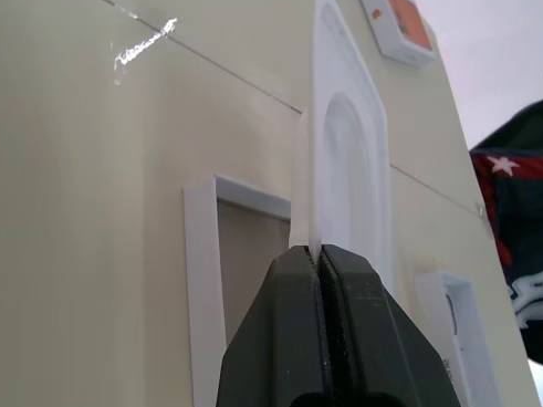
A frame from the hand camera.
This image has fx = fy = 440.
Question: How far is the spot at pixel <350, 350> from where the picture was taken?
Answer: 0.062 m

Question: Between the spot at pixel <218, 158> and the spot at pixel <86, 76>, how far is it?
Answer: 0.077 m

Question: Camera distance of the spot at pixel <86, 76>?
Answer: 0.194 m

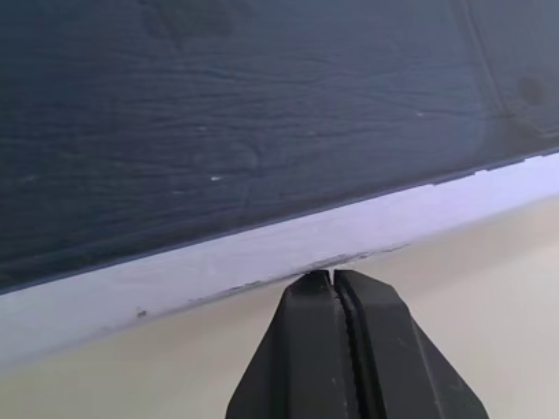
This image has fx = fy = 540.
Question: How far is the spot at pixel <152, 154> from where the picture was taken?
Answer: 0.086 m

Question: Between the spot at pixel <152, 188> and the spot at pixel <466, 201>, how far is it?
Answer: 0.062 m

Question: Camera distance of the spot at pixel <165, 186>?
Answer: 0.086 m

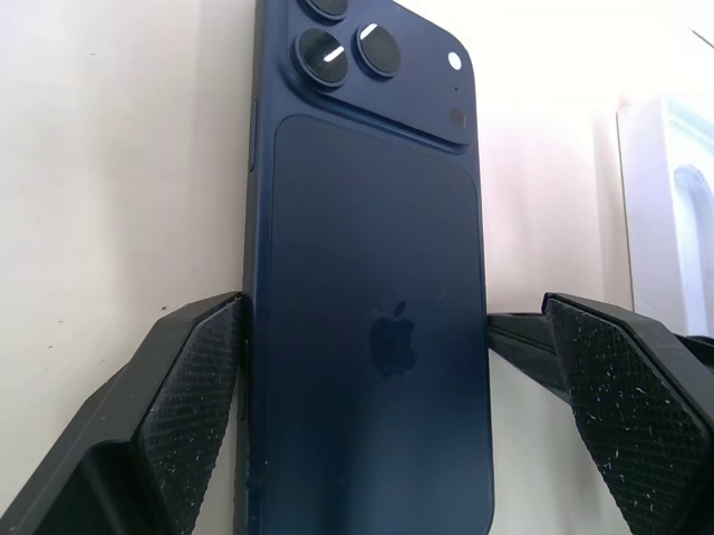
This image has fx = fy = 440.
Question: How far is the spot at pixel <521, 181> from where the picture was taken?
Answer: 0.181 m

Question: Between the spot at pixel <45, 229> and the spot at pixel <242, 256>, how far is it?
Answer: 0.042 m

Question: Camera distance of the spot at pixel <242, 256>?
Answer: 0.111 m

